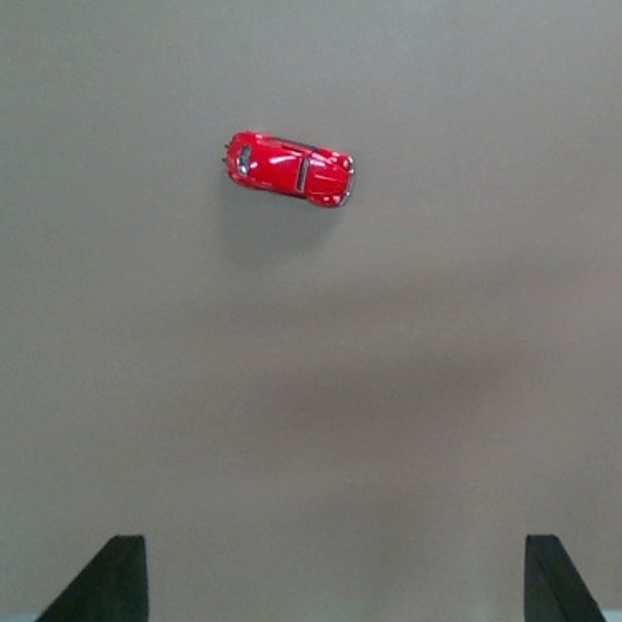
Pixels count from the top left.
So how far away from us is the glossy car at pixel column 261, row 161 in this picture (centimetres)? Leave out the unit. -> 53.4
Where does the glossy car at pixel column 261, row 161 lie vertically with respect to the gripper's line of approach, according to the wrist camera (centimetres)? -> 14.9 up
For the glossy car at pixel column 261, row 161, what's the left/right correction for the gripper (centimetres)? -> 8.8 left
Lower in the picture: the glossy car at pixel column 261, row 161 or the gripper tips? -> the gripper tips
